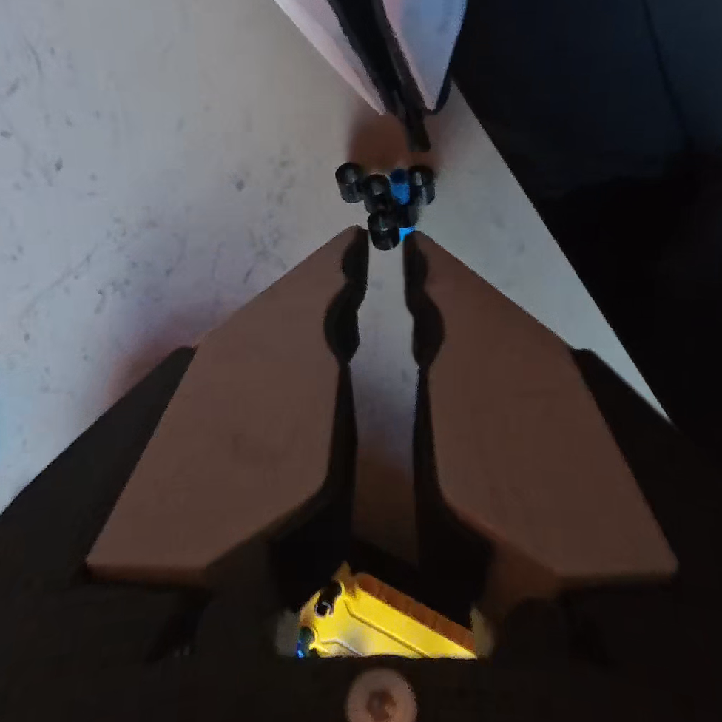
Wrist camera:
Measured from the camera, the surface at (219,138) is 6.3 inches away.
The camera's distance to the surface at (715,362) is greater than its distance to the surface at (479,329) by 7.1 inches.
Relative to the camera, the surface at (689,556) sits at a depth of 2.6 inches.
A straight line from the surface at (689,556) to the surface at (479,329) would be 1.8 inches long.
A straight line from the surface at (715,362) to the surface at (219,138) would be 9.7 inches long.
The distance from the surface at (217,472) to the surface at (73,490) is 0.7 inches.
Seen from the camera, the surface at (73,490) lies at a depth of 3.0 inches.
